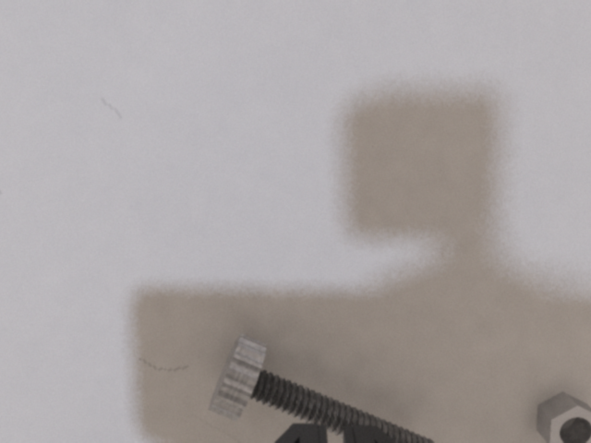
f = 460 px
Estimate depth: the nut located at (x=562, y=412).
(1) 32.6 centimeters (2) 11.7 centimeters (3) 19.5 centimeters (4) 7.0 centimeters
2
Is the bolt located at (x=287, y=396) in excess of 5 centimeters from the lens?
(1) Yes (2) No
1
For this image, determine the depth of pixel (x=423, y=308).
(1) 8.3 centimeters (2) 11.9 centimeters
2
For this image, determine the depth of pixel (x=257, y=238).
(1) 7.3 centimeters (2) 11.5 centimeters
2
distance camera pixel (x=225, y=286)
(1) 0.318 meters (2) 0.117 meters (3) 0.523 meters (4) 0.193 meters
2
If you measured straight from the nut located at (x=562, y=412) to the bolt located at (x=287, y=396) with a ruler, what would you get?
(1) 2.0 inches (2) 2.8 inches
2
